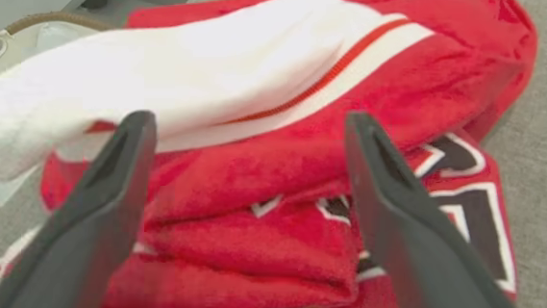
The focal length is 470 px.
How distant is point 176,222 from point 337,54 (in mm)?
68

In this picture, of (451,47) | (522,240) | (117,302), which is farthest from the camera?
(522,240)

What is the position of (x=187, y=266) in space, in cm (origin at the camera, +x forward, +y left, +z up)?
(11.0, 2.0, -2.6)

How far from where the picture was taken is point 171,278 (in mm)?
107

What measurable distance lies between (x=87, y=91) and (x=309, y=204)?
6.5 cm

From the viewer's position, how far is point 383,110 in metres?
0.131

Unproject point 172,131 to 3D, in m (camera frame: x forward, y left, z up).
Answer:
(0.120, 0.026, 0.006)

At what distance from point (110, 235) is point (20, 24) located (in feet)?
1.933

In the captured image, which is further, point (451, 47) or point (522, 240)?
point (522, 240)

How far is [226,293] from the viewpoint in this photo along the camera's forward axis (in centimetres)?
10.7

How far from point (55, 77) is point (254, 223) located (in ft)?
0.213

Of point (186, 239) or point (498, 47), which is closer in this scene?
point (186, 239)

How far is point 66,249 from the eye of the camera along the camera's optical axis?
0.070 metres

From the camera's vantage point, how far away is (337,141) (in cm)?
12.6

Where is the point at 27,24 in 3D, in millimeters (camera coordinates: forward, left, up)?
(563, 315, 165)

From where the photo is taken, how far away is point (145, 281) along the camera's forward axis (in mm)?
107

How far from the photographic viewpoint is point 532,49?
16.9cm

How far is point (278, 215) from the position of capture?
12.1 cm

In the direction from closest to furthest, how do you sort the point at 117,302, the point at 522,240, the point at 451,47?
the point at 117,302
the point at 451,47
the point at 522,240

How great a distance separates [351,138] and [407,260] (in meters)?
0.031

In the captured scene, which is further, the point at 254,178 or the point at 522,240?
the point at 522,240

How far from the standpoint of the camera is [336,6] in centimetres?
15.0

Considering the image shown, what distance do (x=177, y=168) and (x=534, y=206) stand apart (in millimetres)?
118
